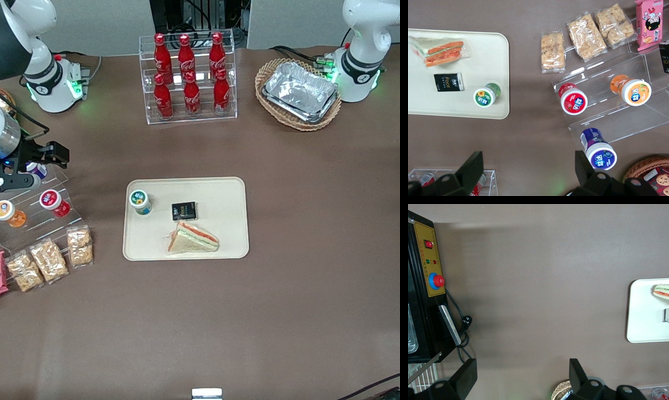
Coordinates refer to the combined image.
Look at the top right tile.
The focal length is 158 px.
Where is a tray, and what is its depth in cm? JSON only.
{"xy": [482, 53], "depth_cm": 46.4}
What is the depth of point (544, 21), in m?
0.43
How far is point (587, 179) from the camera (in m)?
0.10
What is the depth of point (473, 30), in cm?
44.5
